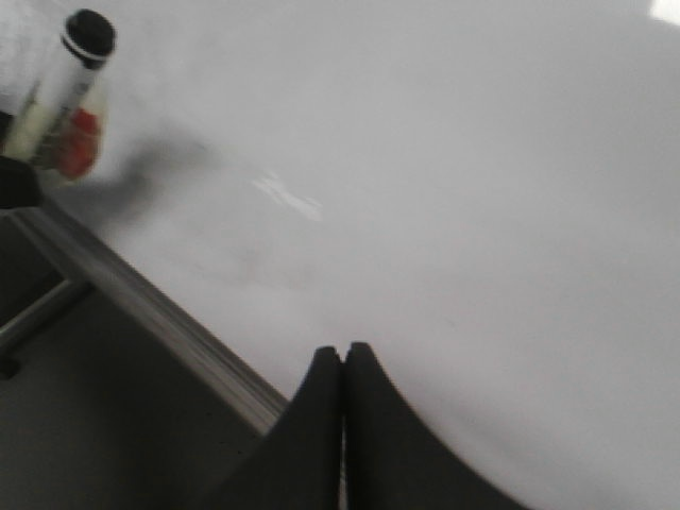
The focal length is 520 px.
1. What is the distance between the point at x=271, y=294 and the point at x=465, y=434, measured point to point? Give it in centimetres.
approx 10 centimeters
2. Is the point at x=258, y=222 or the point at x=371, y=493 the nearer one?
Going with the point at x=371, y=493.
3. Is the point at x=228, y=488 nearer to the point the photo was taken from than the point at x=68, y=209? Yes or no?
yes
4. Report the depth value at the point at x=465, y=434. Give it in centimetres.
Approximately 18 centimeters.
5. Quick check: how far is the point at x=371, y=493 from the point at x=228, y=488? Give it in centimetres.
Looks like 2 centimeters.
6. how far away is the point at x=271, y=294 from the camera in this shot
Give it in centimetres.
22 centimeters.
